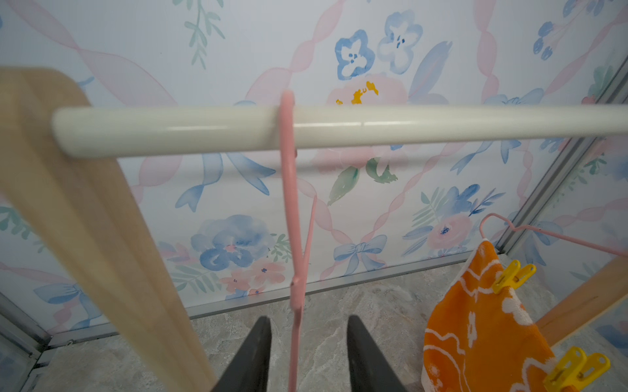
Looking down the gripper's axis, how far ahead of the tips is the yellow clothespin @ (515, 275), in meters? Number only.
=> 0.147
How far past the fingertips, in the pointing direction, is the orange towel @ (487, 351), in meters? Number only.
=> 0.114
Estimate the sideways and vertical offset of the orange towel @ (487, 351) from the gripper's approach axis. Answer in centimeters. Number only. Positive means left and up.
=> (-24.1, -21.7)
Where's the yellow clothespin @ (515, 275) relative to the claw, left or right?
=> right
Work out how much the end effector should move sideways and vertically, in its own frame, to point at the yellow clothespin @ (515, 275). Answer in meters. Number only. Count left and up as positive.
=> (-0.265, -0.120)
